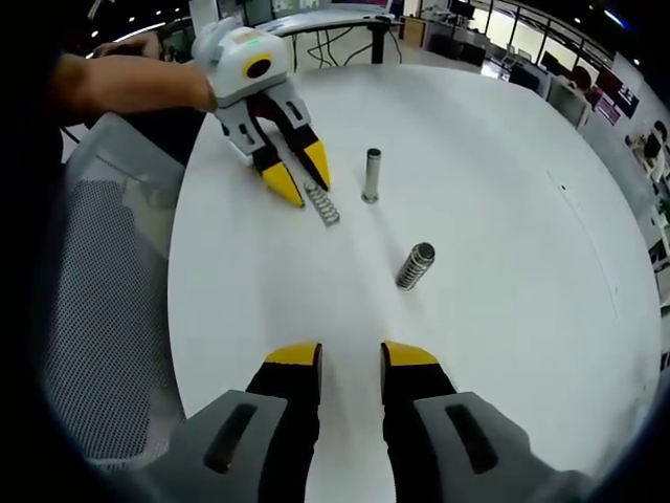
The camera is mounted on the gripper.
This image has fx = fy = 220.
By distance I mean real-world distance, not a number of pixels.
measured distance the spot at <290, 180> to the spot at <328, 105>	8.0 inches
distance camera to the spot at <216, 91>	5.1 inches
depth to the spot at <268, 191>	8.7 inches
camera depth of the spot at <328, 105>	12.1 inches
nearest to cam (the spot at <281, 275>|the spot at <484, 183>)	The spot at <281, 275>
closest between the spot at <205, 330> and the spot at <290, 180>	The spot at <205, 330>
